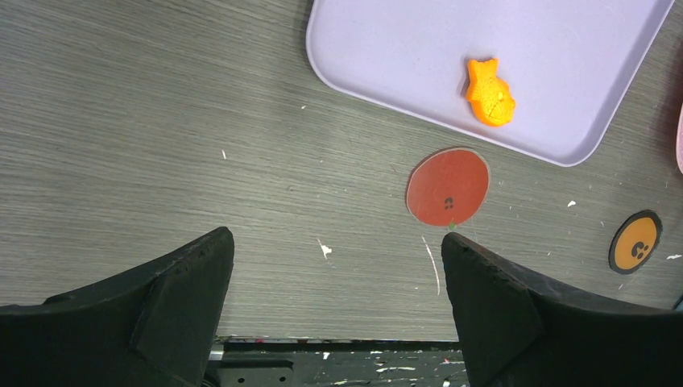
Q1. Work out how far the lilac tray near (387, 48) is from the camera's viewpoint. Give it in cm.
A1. 26.5 centimetres

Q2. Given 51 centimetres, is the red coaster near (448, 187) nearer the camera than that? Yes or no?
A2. yes

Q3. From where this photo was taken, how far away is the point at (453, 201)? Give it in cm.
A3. 33.5 centimetres

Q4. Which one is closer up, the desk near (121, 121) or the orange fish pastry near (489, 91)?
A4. the desk

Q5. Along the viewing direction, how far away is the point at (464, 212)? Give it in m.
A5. 0.344 metres

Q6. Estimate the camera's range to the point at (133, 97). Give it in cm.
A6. 23.2 centimetres

